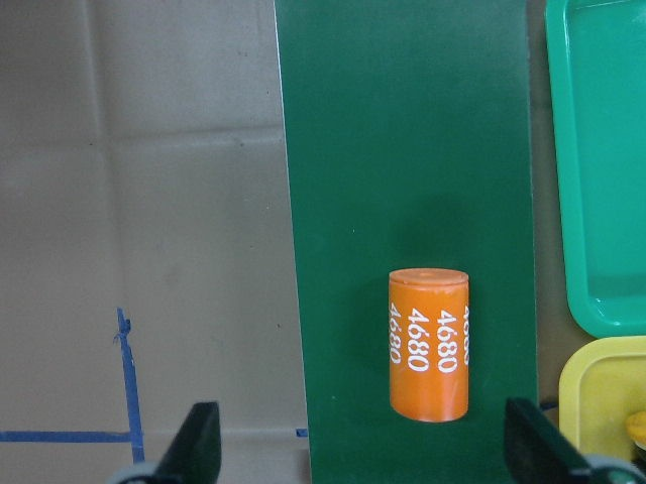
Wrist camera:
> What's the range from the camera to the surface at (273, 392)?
38.1 cm.
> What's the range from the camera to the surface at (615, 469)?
10.3 cm.
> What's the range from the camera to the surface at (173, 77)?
36.3 cm.
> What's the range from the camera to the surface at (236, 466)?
39.0 cm.
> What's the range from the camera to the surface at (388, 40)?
27.9 cm.
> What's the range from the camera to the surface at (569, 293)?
33.1 cm.
